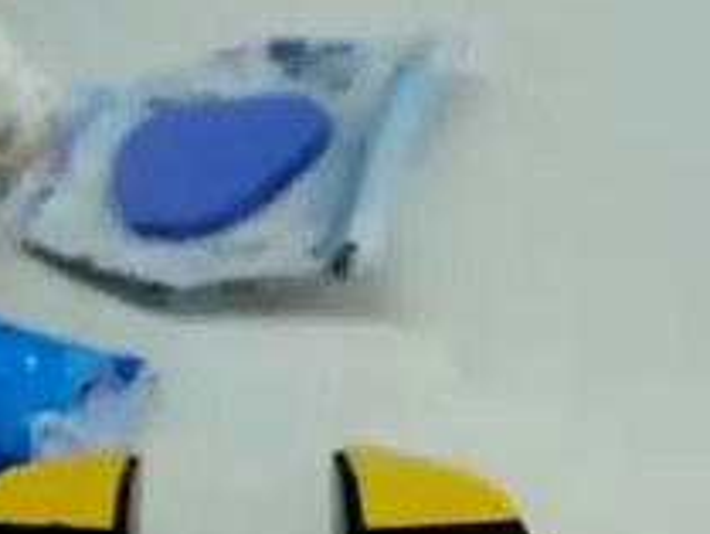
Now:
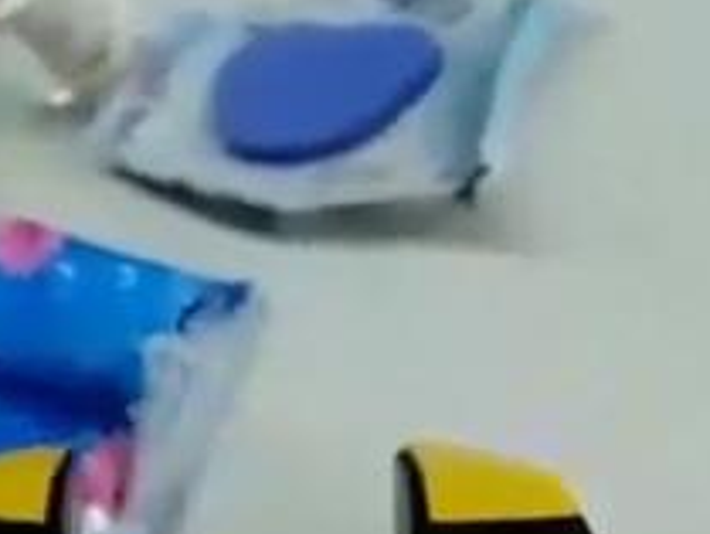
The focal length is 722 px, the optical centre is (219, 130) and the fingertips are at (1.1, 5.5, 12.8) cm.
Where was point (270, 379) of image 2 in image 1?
[159, 453]
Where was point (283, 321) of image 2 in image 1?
[172, 397]
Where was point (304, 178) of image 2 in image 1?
[194, 253]
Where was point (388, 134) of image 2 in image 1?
[274, 207]
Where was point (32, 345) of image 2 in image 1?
out of view
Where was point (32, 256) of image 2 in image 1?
out of view
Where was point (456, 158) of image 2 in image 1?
[328, 234]
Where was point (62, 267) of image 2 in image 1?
out of view
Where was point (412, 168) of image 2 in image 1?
[291, 243]
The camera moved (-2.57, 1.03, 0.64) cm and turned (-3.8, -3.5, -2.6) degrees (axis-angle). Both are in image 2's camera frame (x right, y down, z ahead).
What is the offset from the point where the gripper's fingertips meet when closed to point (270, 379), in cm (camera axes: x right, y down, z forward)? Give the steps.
Same point in image 1: (159, 453)
Lens distortion: too large to triangulate
Depth ≈ 21.5 cm
Right of the camera ≈ 1.6 cm
Down from the camera ≈ 7.8 cm
Offset = (right, down, depth) - fingertips = (1.6, 7.8, 21.5) - (1.1, 5.5, 12.8) = (0.5, 2.3, 8.7) cm
Would the fingertips close on that exact spot? no
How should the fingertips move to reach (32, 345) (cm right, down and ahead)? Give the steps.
Same point in image 1: out of view, so can't triangulate
Depth ≈ 22.6 cm
Right of the camera ≈ -6.2 cm
Down from the camera ≈ 7.1 cm
Offset = (right, down, depth) - fingertips = (-6.2, 7.1, 22.6) - (1.1, 5.5, 12.8) = (-7.3, 1.6, 9.8) cm
Would the fingertips close on that exact spot? no
